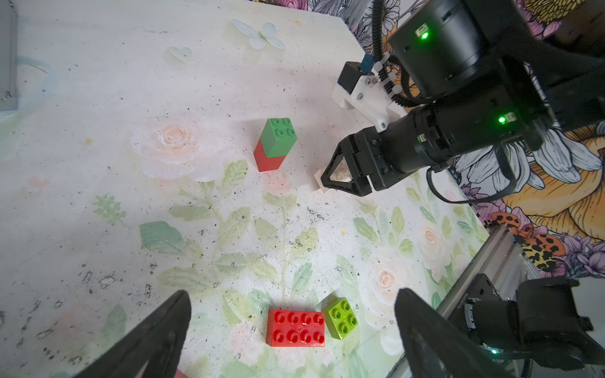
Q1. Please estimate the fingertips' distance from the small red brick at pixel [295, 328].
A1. Close to 17.0 cm.

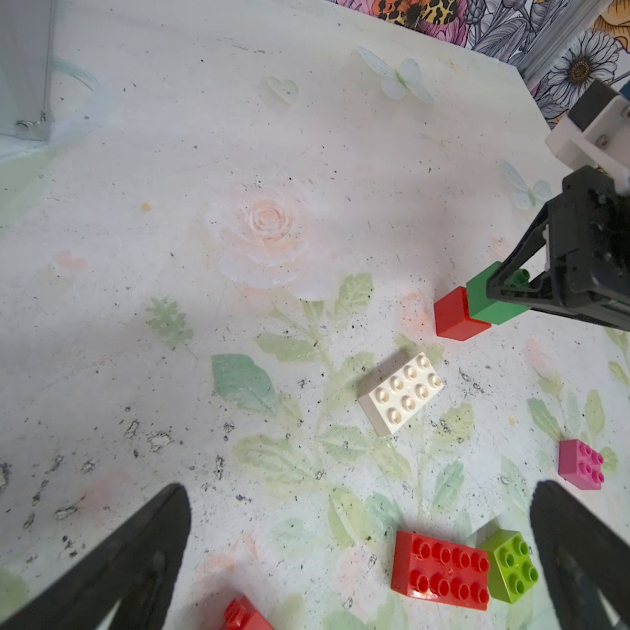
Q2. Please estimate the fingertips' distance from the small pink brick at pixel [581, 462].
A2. Close to 31.4 cm.

